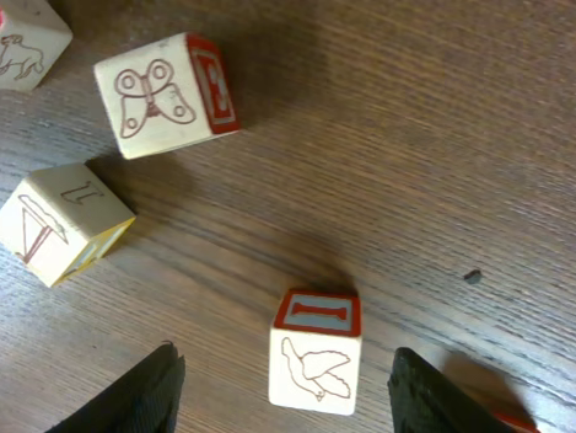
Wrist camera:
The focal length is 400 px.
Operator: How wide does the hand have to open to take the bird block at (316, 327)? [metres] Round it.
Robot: 0.03 m.
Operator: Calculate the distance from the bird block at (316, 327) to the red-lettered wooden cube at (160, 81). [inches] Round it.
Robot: 4 in.
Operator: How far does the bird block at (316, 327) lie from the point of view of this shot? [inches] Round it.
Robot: 5 in.
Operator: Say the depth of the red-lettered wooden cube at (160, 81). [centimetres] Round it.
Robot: 11 cm.
